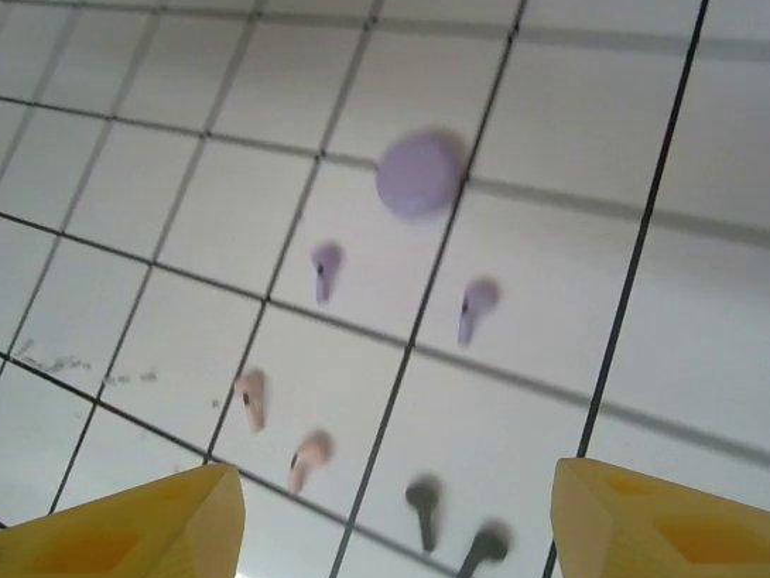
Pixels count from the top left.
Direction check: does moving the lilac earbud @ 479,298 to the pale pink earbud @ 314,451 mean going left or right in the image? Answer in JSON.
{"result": "left"}
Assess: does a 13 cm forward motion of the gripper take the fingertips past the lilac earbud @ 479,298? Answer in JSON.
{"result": false}
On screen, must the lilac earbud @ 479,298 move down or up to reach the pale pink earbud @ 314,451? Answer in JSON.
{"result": "down"}
